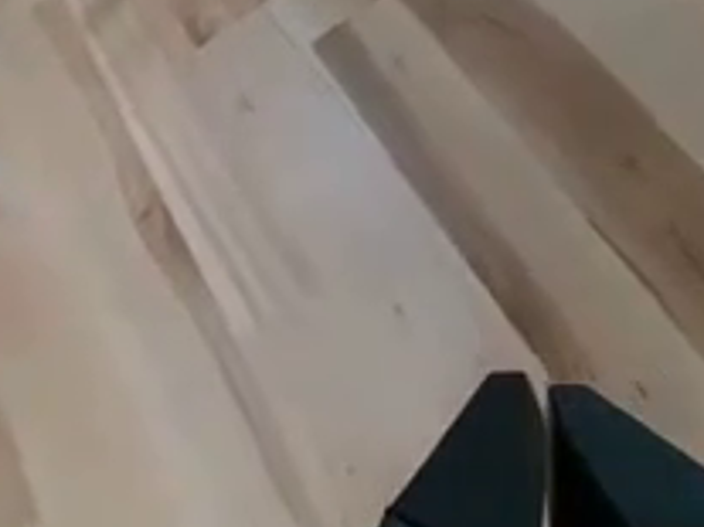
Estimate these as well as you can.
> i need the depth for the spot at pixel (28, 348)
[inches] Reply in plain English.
Along the camera's viewing axis, the spot at pixel (28, 348) is 18.1 inches out.
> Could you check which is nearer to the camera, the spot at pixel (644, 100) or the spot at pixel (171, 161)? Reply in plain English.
Looking at the spot at pixel (644, 100) and the spot at pixel (171, 161), the camera sits closer to the spot at pixel (644, 100).
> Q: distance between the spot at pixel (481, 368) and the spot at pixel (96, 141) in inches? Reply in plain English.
The spot at pixel (481, 368) and the spot at pixel (96, 141) sit about 8.8 inches from each other.
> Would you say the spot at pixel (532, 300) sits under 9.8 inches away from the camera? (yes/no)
no
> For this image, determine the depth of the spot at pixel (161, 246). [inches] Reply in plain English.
By my estimate, the spot at pixel (161, 246) is 18.1 inches from the camera.
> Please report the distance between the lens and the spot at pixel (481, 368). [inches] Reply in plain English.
Relative to the camera, the spot at pixel (481, 368) sits at a depth of 14.9 inches.
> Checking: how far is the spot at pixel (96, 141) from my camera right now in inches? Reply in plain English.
From where the picture was taken, the spot at pixel (96, 141) is about 19.9 inches away.
